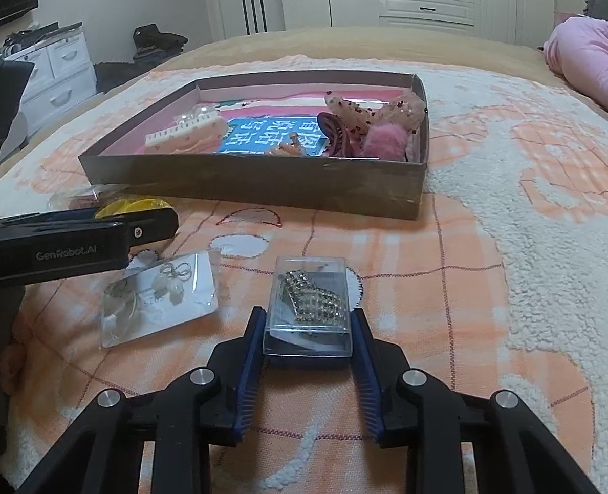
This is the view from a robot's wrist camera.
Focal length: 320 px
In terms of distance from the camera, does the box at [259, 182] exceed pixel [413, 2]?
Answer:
No.
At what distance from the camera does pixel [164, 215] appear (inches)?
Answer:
The camera is 6.8 in from pixel [164, 215].
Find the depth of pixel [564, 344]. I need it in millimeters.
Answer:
Looks like 101 mm.
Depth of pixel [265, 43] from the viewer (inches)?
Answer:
Roughly 37.1 in.
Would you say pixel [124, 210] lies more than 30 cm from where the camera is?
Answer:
No.
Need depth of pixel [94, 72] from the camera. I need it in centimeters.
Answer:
That's 122.5 cm.
